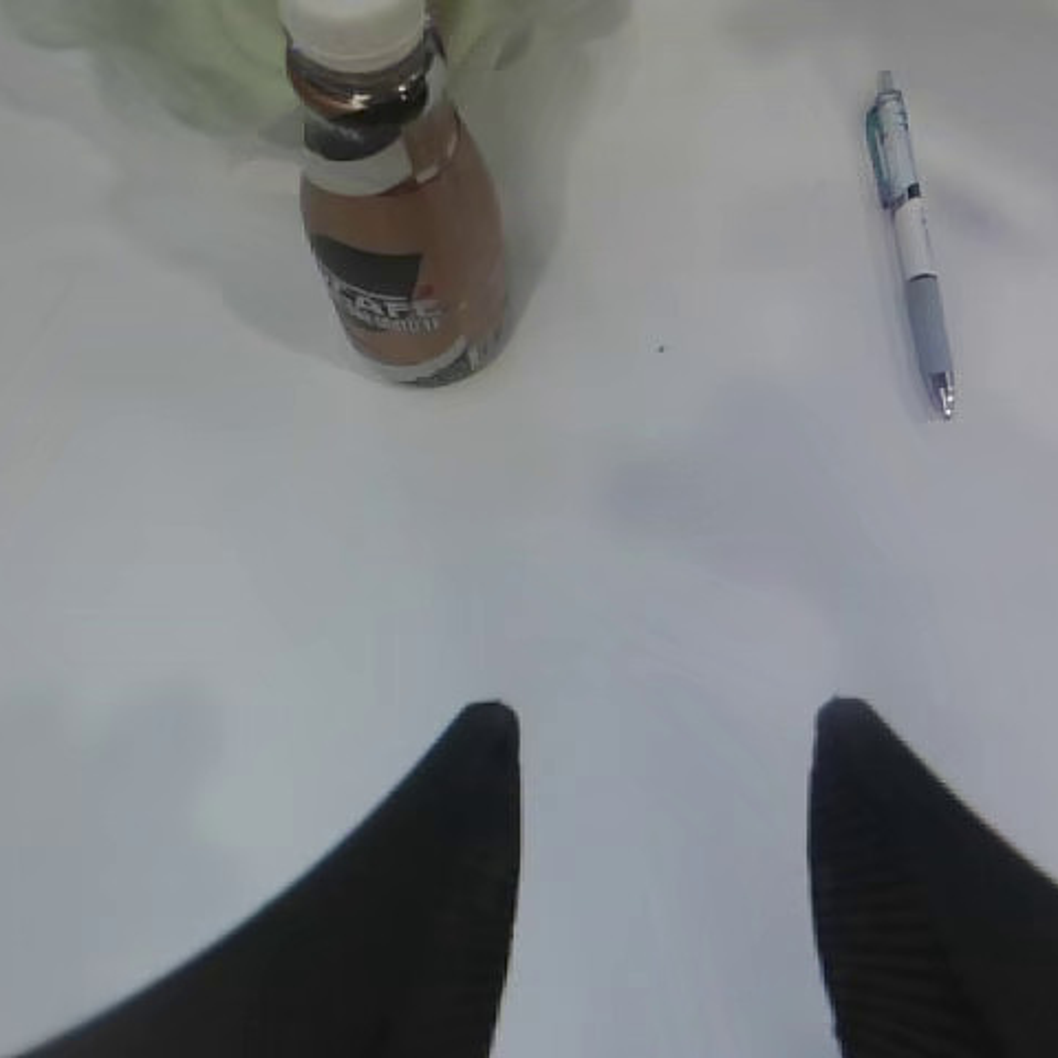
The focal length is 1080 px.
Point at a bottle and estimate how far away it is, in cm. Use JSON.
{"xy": [404, 225], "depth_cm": 29.5}
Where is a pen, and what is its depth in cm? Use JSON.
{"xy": [889, 122], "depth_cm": 42.4}
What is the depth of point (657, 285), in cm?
40.3
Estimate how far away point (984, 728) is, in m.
0.358
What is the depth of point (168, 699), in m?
0.341
